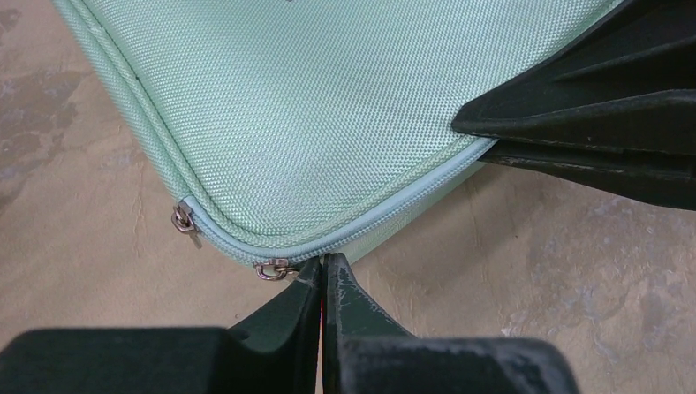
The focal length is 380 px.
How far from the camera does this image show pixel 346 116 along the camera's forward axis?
148 millimetres

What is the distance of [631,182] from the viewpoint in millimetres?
122

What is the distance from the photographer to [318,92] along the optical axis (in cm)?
15.2

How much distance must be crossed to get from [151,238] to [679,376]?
0.998 feet

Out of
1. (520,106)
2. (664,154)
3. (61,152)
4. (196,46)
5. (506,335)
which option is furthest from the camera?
(61,152)

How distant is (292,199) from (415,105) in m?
0.060

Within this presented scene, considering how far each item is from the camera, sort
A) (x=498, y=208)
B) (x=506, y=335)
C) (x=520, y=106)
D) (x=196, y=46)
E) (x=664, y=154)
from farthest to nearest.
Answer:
(x=498, y=208) → (x=506, y=335) → (x=196, y=46) → (x=520, y=106) → (x=664, y=154)

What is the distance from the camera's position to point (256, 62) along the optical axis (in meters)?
0.156

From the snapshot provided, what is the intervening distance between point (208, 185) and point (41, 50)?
0.801 feet

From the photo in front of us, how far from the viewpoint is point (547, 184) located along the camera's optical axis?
0.231m

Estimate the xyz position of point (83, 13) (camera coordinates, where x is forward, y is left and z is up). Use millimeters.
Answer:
(162, 114, 79)

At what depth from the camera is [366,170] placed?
0.464 ft

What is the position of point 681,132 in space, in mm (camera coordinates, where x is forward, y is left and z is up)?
(96, -86, 16)

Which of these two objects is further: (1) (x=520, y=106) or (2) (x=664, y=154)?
(1) (x=520, y=106)

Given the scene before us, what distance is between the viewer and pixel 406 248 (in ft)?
0.731

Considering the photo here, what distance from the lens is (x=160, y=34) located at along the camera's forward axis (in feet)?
0.524

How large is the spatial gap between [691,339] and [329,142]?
22.2cm

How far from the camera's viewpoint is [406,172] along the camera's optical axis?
141 millimetres

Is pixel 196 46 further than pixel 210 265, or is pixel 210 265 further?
pixel 210 265

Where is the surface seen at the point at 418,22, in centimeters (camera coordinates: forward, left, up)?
(16.3, -3.0, 7.5)

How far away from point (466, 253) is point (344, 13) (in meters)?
0.144

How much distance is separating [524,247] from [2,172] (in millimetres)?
335

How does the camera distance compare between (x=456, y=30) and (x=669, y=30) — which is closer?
(x=669, y=30)
